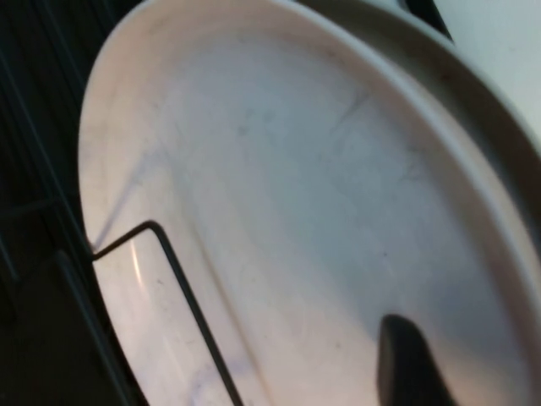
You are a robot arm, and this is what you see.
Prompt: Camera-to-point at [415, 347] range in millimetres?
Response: 95

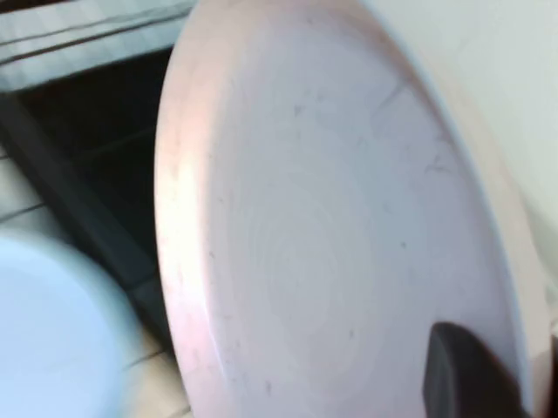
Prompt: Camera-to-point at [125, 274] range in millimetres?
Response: 395

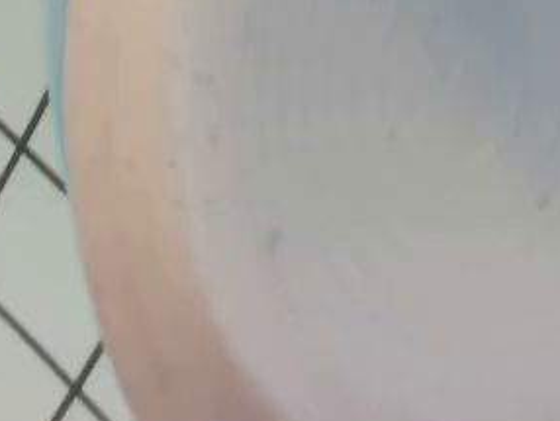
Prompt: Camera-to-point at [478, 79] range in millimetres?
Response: 211

